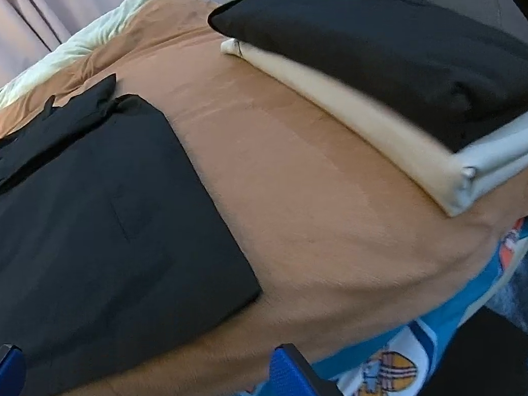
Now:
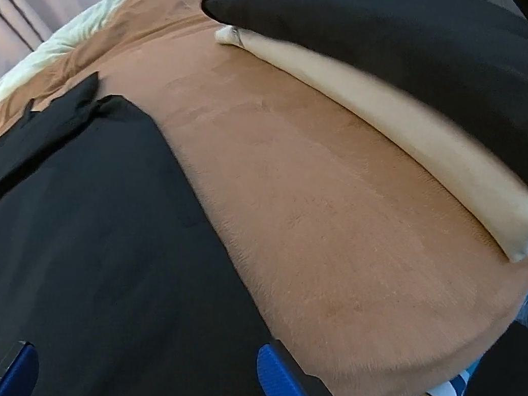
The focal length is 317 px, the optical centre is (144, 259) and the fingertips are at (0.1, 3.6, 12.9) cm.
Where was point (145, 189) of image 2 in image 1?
[155, 168]
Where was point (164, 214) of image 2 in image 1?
[170, 185]
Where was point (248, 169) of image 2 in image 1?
[237, 153]
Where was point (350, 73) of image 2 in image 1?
[320, 77]
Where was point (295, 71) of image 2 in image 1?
[281, 77]
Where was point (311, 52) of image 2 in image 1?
[294, 62]
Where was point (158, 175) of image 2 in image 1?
[166, 158]
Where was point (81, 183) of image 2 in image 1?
[101, 164]
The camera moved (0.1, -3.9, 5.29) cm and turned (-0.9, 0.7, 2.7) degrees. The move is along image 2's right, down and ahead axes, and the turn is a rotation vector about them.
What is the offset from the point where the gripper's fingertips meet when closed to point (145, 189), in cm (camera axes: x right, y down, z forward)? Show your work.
Same point in image 1: (155, 168)
Lens distortion: too large to triangulate
Estimated depth: about 22.5 cm
Right of the camera = (x - centre x) * depth / focal length = (145 - 144) * 22.5 / 317 = 0.1 cm
Down from the camera = (y - centre y) * depth / focal length = (189 - 259) * 22.5 / 317 = -5.0 cm
From the fingertips = (right, down, depth) - fingertips = (0.1, -5.0, 22.5) - (0.1, 3.6, 12.9) = (0.0, -8.6, 9.6) cm
If I closed now, would that point be between the fingertips? no
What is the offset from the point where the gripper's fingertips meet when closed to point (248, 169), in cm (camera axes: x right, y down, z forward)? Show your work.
Same point in image 1: (237, 153)
Lens distortion: too large to triangulate
Estimated depth: about 19.9 cm
Right of the camera: about 7.0 cm
Down from the camera: about -6.0 cm
From the fingertips = (right, down, depth) - fingertips = (7.0, -6.0, 19.9) - (0.1, 3.6, 12.9) = (6.9, -9.6, 7.0) cm
If I closed now, would that point be between the fingertips? no
